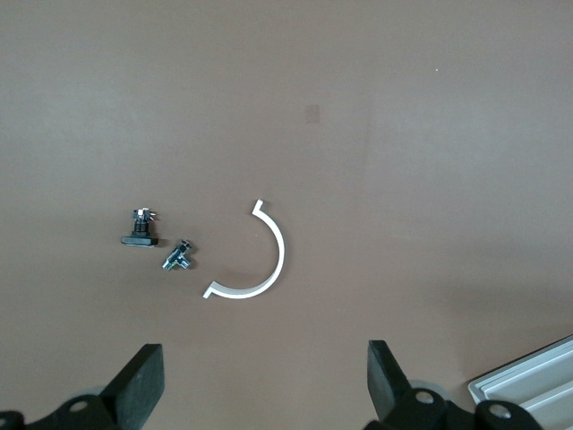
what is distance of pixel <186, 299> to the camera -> Close to 61.6 centimeters.
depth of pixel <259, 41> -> Depth: 55.5 centimeters.
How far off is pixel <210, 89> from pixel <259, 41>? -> ~10.9 centimeters
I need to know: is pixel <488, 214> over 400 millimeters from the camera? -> yes
